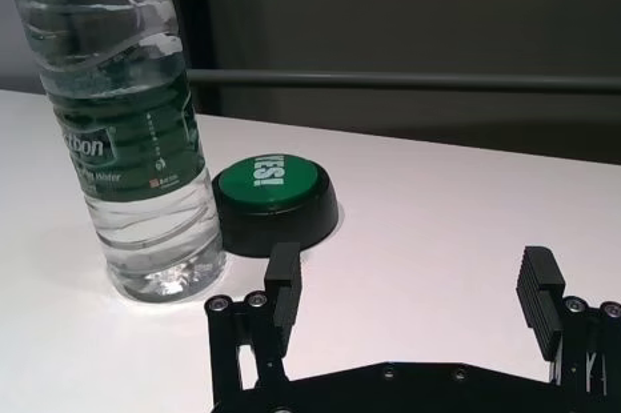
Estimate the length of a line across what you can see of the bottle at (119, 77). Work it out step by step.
Real size ≈ 5.9 cm
Edge pixels: (52, 101), (182, 56)
Size in the image = sqrt((182 - 52)^2 + (101 - 56)^2) = 138 px
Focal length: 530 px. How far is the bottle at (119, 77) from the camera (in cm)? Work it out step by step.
Distance from the camera = focal length * real size / size in the image = 530 * 5.9 / 138 = 22.7 cm
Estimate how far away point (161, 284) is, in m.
0.28
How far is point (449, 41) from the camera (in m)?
0.88
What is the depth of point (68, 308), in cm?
28.6
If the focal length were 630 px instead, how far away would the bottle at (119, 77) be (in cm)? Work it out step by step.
Distance from the camera = focal length * real size / size in the image = 630 * 5.9 / 138 = 26.9 cm
